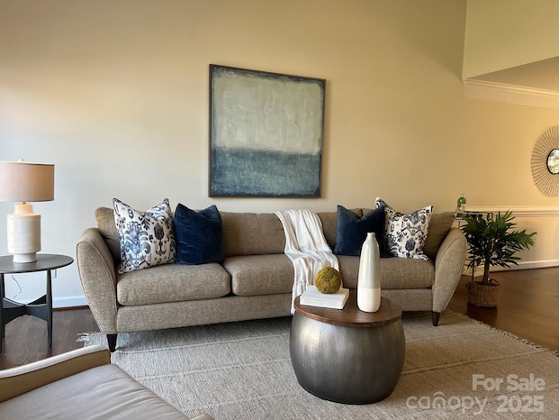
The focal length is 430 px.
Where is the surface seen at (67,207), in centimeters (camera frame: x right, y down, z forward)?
(-170, -2, 340)

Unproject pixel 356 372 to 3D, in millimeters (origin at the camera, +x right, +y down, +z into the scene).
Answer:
(365, 775, 2030)

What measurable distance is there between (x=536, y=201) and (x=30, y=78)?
5778 mm

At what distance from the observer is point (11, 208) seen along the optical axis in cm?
326

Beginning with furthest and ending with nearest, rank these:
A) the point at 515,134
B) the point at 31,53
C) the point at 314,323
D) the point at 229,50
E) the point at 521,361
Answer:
the point at 515,134 > the point at 229,50 > the point at 31,53 > the point at 521,361 > the point at 314,323

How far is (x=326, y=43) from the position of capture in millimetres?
4146

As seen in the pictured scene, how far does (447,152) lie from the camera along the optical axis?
4.89 meters

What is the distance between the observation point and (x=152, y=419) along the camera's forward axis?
1.21m

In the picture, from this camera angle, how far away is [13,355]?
253cm

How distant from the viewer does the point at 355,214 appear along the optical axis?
363 cm

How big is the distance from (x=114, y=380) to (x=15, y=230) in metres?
1.73

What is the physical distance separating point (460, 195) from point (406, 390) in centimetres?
334

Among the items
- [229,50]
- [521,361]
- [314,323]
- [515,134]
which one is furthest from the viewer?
[515,134]

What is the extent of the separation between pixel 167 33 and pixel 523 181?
15.0ft

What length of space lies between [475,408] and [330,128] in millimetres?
2844

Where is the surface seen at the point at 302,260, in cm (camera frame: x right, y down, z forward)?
(17, 37, 313)

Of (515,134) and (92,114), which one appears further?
(515,134)

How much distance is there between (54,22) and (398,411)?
139 inches

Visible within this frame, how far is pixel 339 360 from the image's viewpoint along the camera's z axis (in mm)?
2031

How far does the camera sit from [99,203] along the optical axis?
137 inches

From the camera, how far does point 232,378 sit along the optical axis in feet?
7.68

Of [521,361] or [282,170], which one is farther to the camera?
[282,170]

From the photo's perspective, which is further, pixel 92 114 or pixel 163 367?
pixel 92 114
